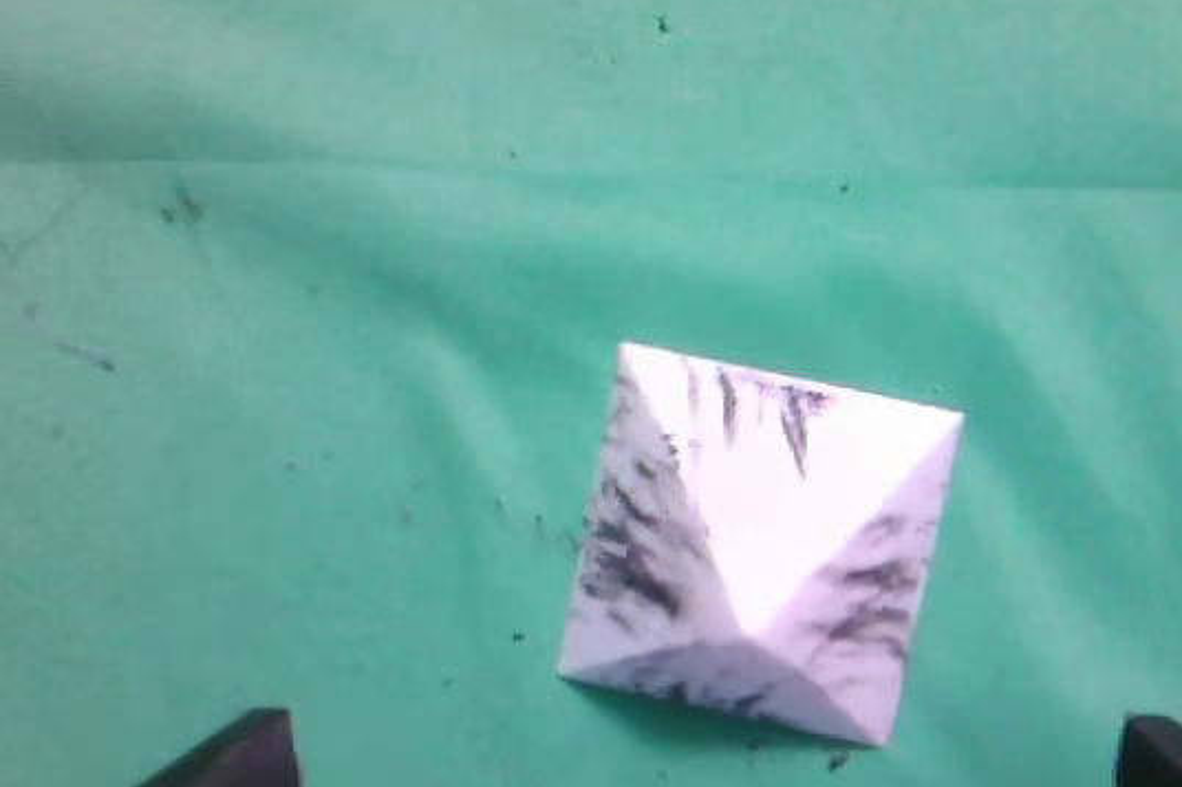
Determine the physical width of the pyramid.
[a] 1.7 inches
[b] 2.4 inches
[c] 3.3 inches
b
